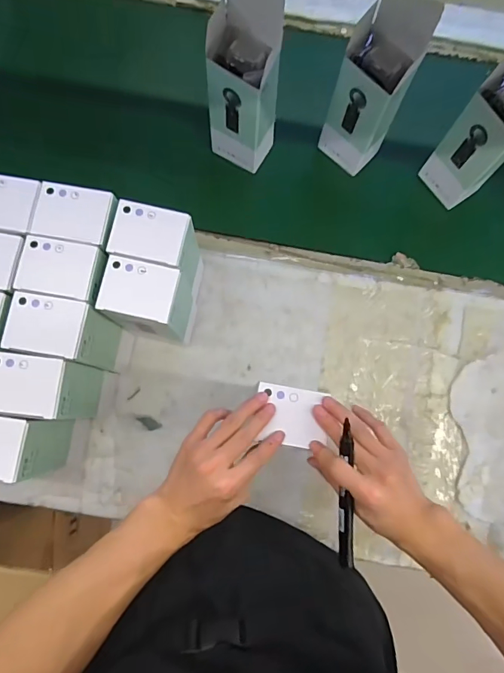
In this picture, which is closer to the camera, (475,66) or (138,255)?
(138,255)

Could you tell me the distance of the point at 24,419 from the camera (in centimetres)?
45.8

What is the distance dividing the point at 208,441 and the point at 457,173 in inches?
21.32

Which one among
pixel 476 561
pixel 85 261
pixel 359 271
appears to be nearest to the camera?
pixel 476 561

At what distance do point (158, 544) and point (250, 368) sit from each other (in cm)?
30.7

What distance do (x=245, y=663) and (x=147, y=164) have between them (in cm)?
75.3

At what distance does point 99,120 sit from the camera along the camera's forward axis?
753 millimetres

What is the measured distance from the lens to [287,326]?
2.192 ft

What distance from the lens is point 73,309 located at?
1.554 ft

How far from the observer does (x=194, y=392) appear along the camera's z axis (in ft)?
2.127

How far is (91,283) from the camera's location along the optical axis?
48.1cm

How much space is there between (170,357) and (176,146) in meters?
0.398

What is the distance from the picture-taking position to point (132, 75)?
738 mm

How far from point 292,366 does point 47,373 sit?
33.3 cm

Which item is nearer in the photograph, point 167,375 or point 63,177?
point 167,375

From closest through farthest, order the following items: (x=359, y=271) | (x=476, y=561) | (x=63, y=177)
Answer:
(x=476, y=561) → (x=359, y=271) → (x=63, y=177)

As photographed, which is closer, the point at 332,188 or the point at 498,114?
the point at 498,114

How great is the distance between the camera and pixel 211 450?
42.0cm

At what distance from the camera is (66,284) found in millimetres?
479

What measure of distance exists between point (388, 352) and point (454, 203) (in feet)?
0.891

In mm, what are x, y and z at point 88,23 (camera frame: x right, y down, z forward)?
(-263, -506, 725)

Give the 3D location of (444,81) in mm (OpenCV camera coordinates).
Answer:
(364, -481, 836)

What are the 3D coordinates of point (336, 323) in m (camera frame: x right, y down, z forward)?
(0.126, -0.019, 0.664)
